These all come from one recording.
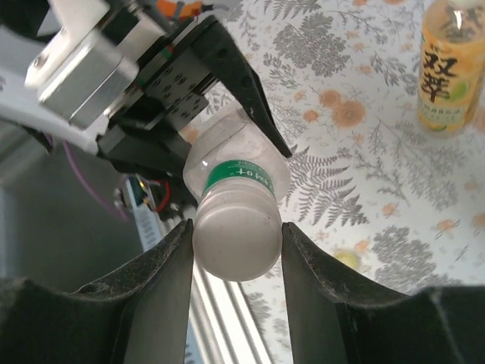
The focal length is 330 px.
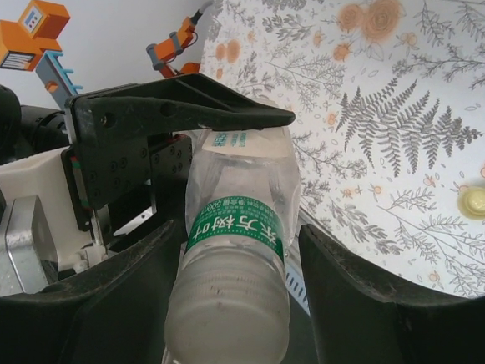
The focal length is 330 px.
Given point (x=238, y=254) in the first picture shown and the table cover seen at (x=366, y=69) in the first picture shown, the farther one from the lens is the table cover seen at (x=366, y=69) in the first picture shown.
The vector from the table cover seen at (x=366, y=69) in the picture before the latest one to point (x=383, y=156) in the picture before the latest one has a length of 6 inches.
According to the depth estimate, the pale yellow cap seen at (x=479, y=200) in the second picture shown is 12 inches from the camera.
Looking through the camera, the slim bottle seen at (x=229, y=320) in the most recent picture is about 4 inches away.
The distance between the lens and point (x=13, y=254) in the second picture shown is 5 inches.
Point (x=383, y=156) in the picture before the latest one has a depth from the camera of 17 inches.
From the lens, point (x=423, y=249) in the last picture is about 13 inches away.
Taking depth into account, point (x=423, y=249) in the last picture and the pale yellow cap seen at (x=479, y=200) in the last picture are 3 inches apart.
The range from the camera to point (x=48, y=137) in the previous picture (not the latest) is 30 inches.
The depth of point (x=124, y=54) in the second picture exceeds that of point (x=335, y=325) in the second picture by 22 inches.
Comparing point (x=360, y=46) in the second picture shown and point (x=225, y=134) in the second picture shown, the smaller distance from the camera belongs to point (x=225, y=134) in the second picture shown.
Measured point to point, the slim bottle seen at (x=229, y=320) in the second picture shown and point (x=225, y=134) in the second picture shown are 5 inches apart.
